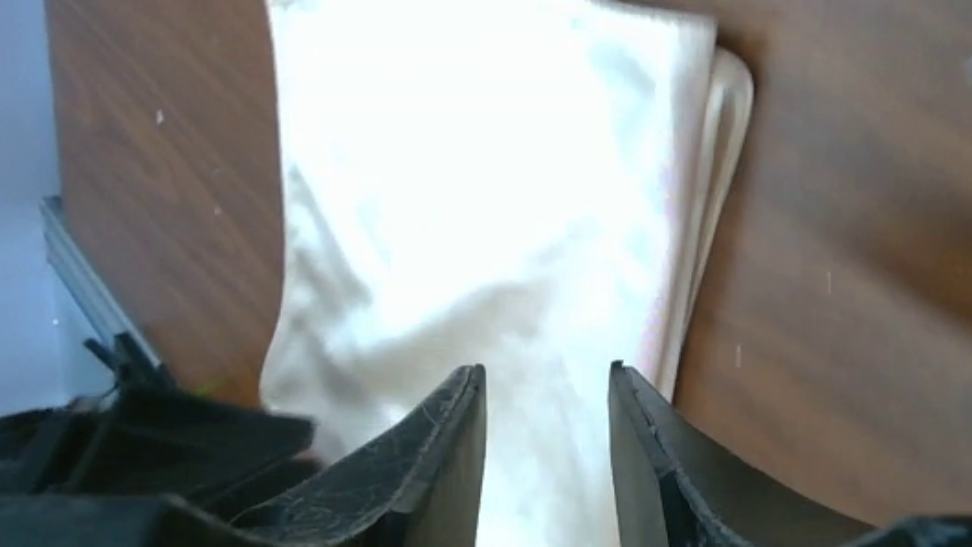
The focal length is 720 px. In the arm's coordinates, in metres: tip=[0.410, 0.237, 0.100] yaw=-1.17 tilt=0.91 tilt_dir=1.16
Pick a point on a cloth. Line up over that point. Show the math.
Cloth: pixel (510, 149)
Going straight down, the gripper lands at: (741, 294)
Error right in the image ~ -0.092 m
Error up in the image ~ 0.037 m
Image right, in the arm's axes = (cos(yaw), sin(yaw)) = (cos(-1.17), sin(-1.17)) = (0.390, -0.921)
Image up, in the arm's axes = (-sin(yaw), cos(yaw)) = (0.921, 0.390)
Move = error right * image right + error up * image up = -0.092 * (0.390, -0.921) + 0.037 * (0.921, 0.390) = (-0.002, 0.099) m
Target = tip + move = (0.410, 0.237) + (-0.002, 0.099) = (0.408, 0.336) m
Distance to move = sqrt((-0.002)**2 + 0.099**2) = 0.099 m
Already lined up (within 0.02 m)? 0.099 >= 0.02, so no
